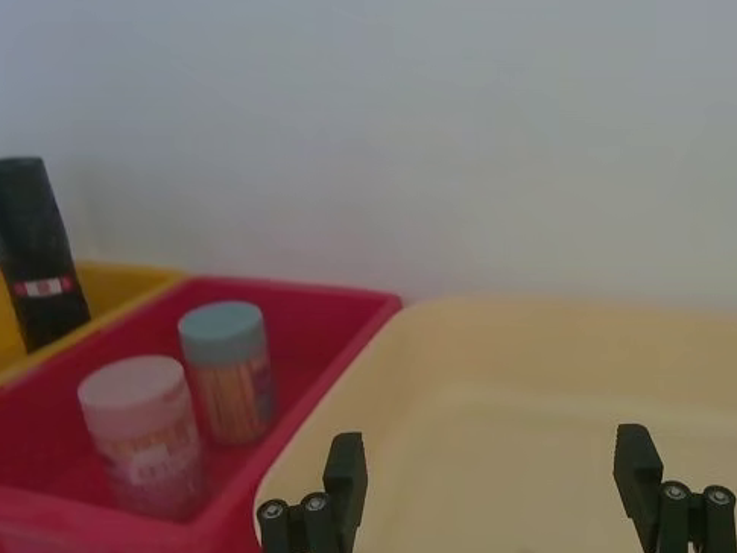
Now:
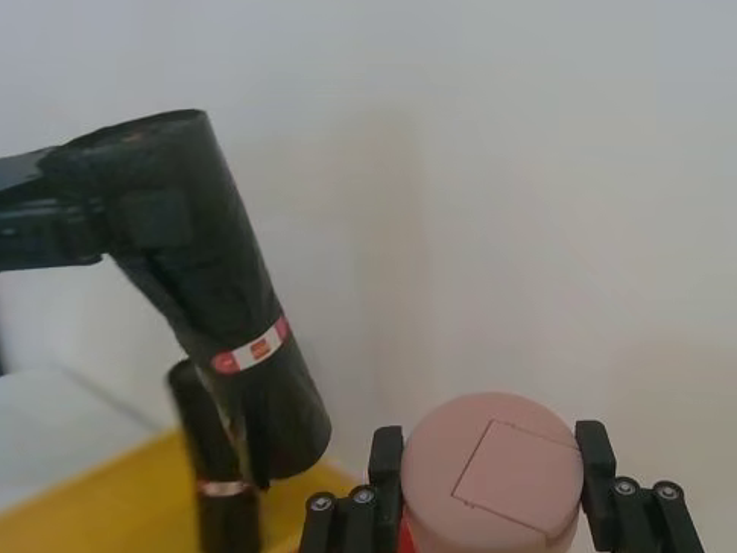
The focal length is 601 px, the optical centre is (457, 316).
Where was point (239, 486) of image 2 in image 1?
[61, 283]
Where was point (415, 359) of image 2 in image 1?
[208, 104]
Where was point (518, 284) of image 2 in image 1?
out of view
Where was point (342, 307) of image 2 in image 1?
[128, 77]
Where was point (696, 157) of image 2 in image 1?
out of view
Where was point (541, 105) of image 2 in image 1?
out of view
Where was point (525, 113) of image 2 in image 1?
out of view
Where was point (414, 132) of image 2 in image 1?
out of view
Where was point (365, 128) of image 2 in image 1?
out of view
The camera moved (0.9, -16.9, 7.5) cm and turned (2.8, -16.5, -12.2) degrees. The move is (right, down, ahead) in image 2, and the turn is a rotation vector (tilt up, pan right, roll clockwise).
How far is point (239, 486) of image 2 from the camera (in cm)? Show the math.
Match in image 1: (61, 283)
Lens distortion: small
Corrected for the turn = (61, 283) rotated by (-2.8, 16.5, 12.2) degrees = (285, 259)
Disparity in y = 259 − 486 = -227 px
Pixels from centre = 259 − 316 = -57 px
Depth = (focal length × move down − pixels from centre × move ahead) ÷ disparity = (601 × (-16.9) − (-57) × 7.5) ÷ (-227) = (-10156.9 − (-427.5)) ÷ (-227) = -9729.4 ÷ (-227) = 42.9 cm
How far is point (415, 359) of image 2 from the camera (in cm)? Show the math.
Match in image 1: (208, 104)
Lens distortion: small
Corrected for the turn = (208, 104) rotated by (-2.8, 16.5, 12.2) degrees = (437, 122)
Disparity in y = 122 − 359 = -237 px
Pixels from centre = 122 − 316 = -194 px
Depth = (focal length × move down − pixels from centre × move ahead) ÷ disparity = (601 × (-16.9) − (-194) × 7.5) ÷ (-237) = (-10156.9 − (-1455)) ÷ (-237) = -8701.9 ÷ (-237) = 36.7 cm
